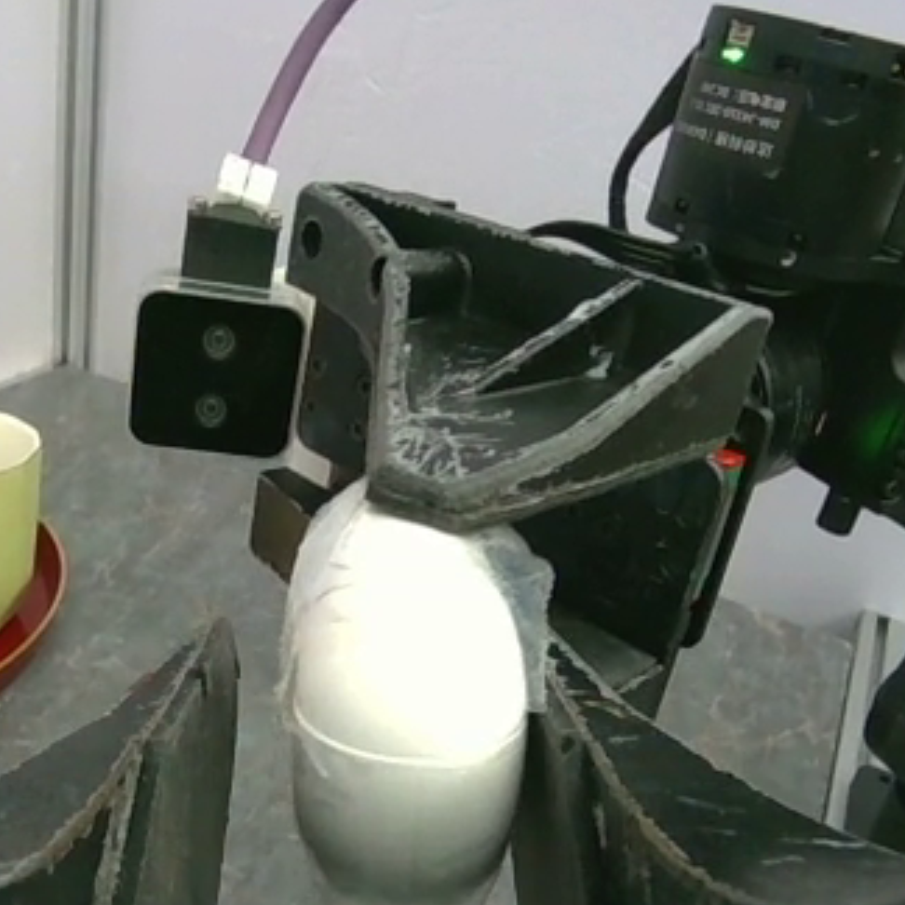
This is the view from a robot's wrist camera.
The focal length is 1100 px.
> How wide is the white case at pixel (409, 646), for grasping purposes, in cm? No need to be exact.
3 cm.
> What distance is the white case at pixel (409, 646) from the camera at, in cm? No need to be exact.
12 cm.
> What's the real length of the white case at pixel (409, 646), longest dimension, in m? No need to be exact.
0.04 m.
